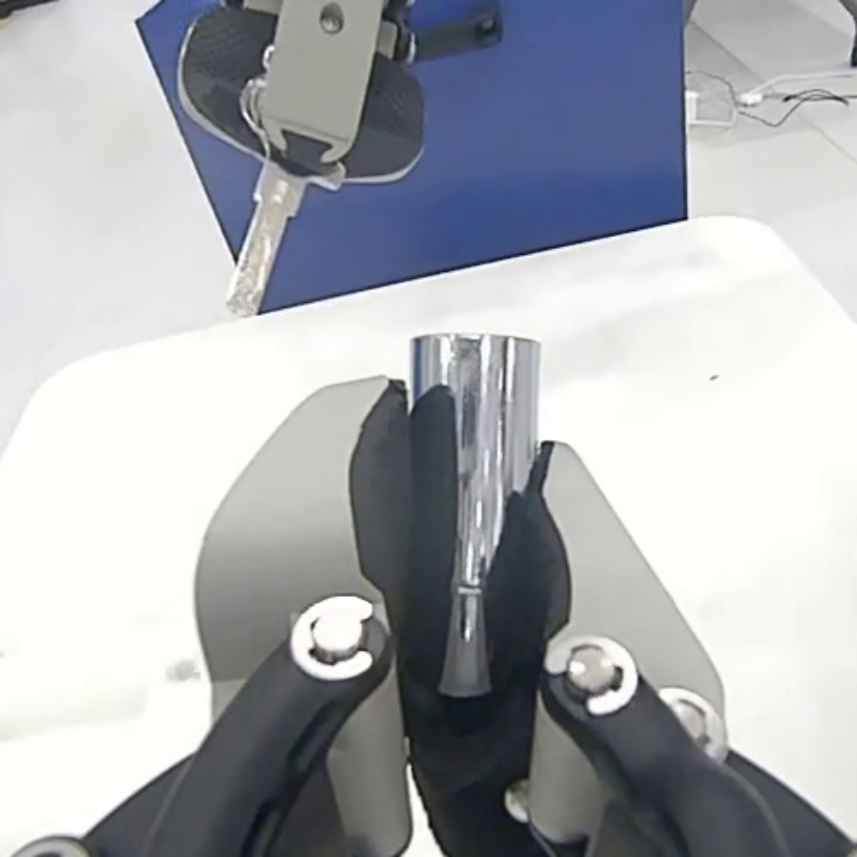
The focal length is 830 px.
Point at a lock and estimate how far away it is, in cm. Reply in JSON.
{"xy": [473, 424], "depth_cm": 11.5}
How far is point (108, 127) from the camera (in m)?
3.20
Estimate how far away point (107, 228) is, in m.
2.46
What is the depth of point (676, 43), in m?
0.62
